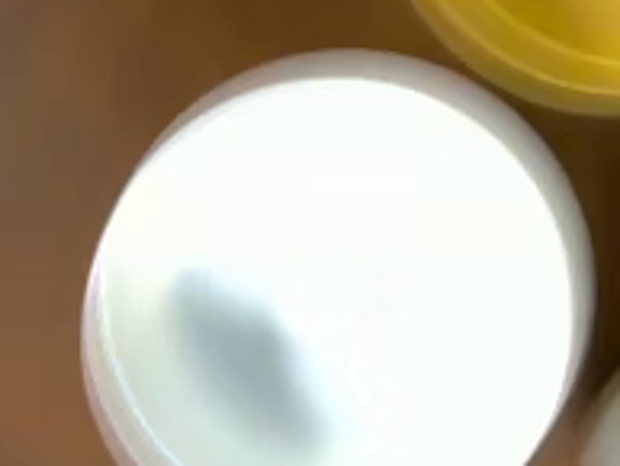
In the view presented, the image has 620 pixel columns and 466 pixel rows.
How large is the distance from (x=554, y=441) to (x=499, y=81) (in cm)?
10.8

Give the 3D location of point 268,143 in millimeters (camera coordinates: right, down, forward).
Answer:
(-10, -24, 283)

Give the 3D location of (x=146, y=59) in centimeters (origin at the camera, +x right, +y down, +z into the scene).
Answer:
(-4.5, -4.9, 29.8)

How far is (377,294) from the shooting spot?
0.976 feet

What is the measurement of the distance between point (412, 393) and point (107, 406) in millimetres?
89

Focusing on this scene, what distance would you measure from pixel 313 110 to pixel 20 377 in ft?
0.384

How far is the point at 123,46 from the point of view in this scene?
29.8 cm

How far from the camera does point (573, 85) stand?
0.269 m

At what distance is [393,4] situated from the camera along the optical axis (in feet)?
0.956

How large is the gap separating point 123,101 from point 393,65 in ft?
0.251

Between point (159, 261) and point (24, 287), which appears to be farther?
point (24, 287)

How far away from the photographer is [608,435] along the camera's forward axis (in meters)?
0.295

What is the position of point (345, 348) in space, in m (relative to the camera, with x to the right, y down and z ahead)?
(0.011, 0.033, 0.300)

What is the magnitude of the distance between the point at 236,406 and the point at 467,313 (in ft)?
0.227

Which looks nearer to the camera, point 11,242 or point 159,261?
point 159,261

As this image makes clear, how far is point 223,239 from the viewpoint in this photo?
0.293m

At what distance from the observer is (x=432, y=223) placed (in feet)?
0.956

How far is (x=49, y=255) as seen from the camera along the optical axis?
0.307 meters

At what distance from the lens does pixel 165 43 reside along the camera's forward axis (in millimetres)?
297

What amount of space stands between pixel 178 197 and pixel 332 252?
45 mm
